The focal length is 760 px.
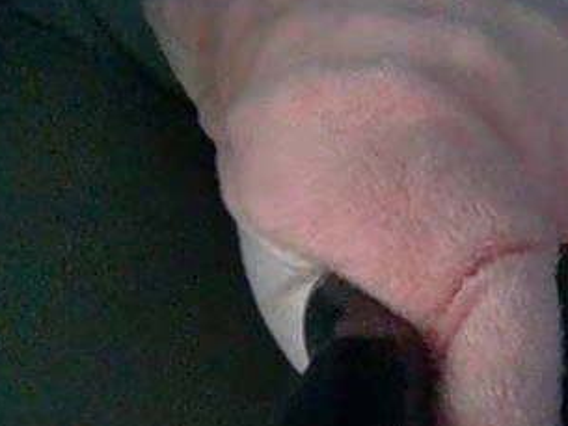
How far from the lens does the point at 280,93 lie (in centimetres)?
10.5

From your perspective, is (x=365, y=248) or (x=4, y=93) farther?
(x=4, y=93)

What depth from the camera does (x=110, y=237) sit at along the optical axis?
22.6cm

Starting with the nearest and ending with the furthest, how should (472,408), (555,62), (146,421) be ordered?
(472,408)
(555,62)
(146,421)

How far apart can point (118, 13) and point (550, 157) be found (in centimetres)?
19.2

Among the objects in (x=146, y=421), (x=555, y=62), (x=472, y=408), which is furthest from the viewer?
(x=146, y=421)

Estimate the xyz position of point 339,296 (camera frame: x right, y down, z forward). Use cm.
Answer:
(0.6, 0.9, 8.2)

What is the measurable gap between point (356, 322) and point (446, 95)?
0.118ft

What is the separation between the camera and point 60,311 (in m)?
0.217

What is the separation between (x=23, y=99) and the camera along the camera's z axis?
0.244 m

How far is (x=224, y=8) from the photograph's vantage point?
7.43 inches

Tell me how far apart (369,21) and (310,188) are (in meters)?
0.041

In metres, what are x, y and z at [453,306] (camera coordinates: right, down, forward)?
(0.016, 0.009, 0.071)

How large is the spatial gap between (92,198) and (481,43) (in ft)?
0.488

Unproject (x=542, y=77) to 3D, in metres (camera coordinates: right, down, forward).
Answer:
(0.039, -0.021, 0.110)

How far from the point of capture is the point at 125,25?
259 millimetres

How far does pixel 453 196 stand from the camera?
78mm

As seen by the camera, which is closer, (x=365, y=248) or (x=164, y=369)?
(x=365, y=248)

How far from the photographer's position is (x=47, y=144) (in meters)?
0.238

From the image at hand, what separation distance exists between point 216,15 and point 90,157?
67 mm

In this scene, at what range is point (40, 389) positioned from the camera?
21.0 cm

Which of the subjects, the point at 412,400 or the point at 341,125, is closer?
the point at 412,400

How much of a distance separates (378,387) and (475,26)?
67 mm
